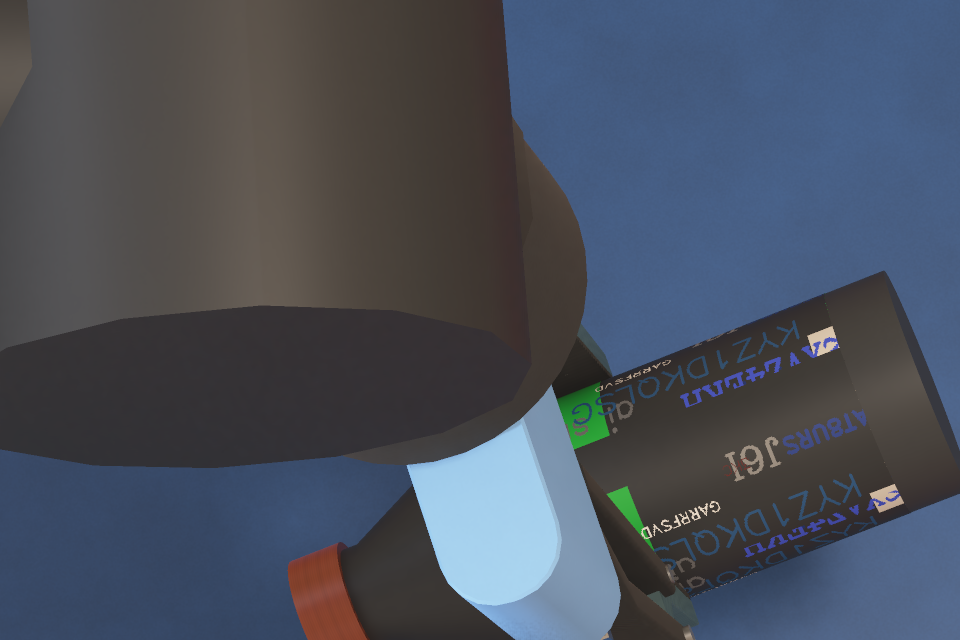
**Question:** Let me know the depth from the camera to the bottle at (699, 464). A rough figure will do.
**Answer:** 37 in

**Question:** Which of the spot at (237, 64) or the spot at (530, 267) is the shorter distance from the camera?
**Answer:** the spot at (237, 64)

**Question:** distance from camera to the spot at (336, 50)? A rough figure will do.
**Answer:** 26 in

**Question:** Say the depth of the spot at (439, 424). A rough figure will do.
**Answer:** 28 in

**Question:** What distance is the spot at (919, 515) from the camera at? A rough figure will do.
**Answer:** 46 in

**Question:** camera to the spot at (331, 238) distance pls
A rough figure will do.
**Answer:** 25 in

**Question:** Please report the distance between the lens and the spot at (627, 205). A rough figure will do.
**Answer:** 47 in

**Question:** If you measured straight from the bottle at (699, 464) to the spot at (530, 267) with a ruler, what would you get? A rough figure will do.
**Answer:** 8 in

